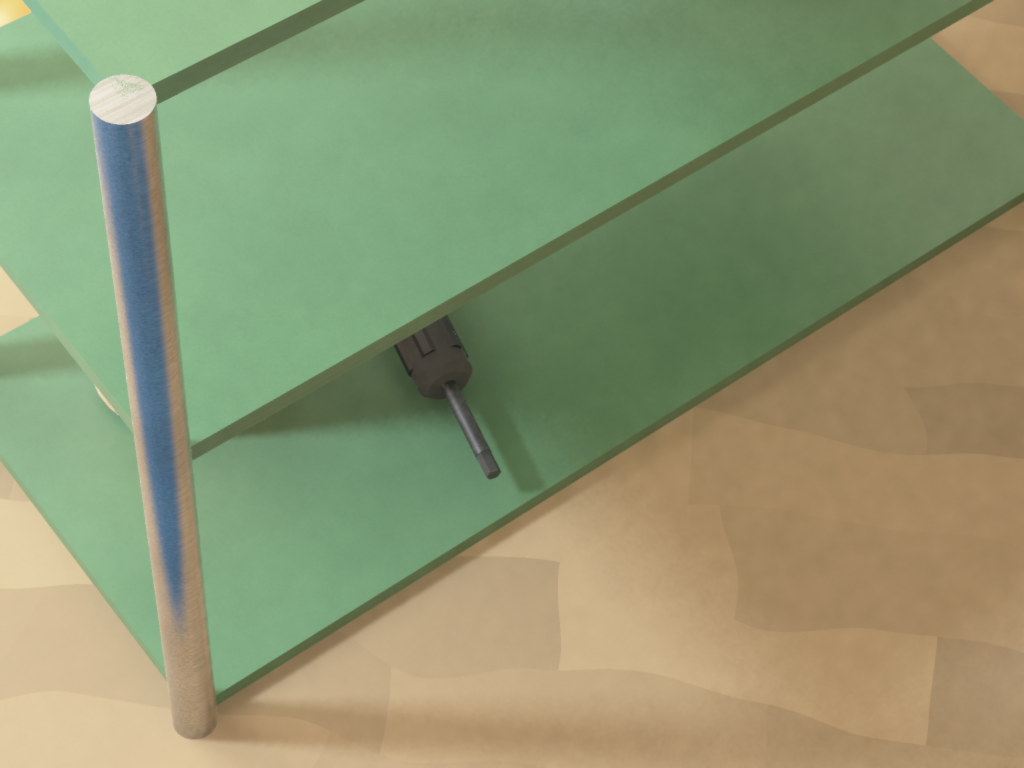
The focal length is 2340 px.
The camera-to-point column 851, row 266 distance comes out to 0.989 m.
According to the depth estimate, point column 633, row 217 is 0.997 m from the camera.
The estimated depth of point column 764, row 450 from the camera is 0.942 m.
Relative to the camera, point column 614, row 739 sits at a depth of 0.864 m.
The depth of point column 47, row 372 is 0.934 m.
